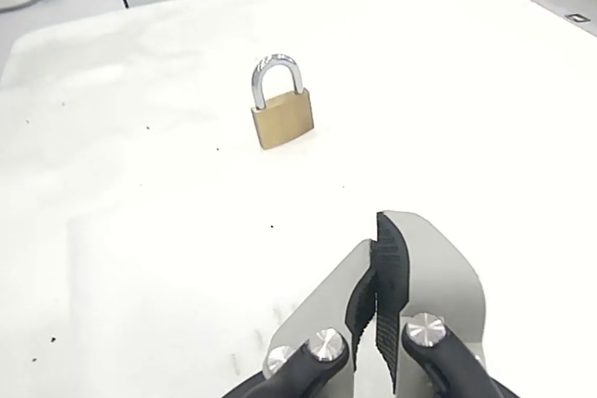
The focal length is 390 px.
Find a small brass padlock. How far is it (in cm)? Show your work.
Position in the image: (283, 117)
Edges: (270, 55), (288, 141)
Apparent size = √((288 − 270)² + (141 − 55)²) = 88 px
Actual size ≈ 6.2 cm
Distance from the camera = focal length × actual size / apparent size = 390 × 6.2 / 88 = 27.5 cm
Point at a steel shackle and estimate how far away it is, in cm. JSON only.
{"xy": [272, 60], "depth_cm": 25.5}
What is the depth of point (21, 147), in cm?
30.3
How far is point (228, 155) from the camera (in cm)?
28.7
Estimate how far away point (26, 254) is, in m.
0.23
